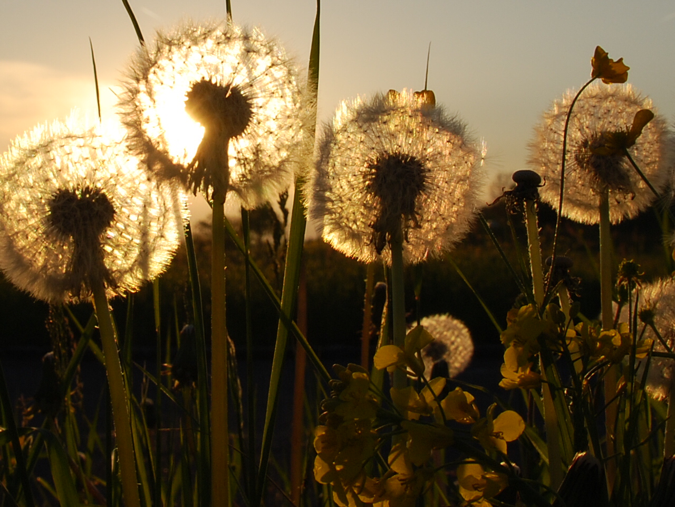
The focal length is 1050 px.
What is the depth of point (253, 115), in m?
0.28
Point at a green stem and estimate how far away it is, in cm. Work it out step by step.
Location: (607, 327)
Edge pixels: (605, 189), (610, 492)
Size in the image = √((610 − 605)² + (492 − 189)²) = 303 px
Physical size ≈ 8.4 cm
Distance = focal length × physical size / size in the image = 1050 × 8.4 / 303 = 29.1 cm
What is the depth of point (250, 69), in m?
0.28
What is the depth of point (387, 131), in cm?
31.2
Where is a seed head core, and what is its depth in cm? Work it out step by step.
Location: (395, 194)
Edge pixels: (380, 253), (400, 153)
Size in the image = √((400 − 380)² + (253 − 153)²) = 102 px
Physical size ≈ 2.9 cm
Distance = focal length × physical size / size in the image = 1050 × 2.9 / 102 = 29.9 cm
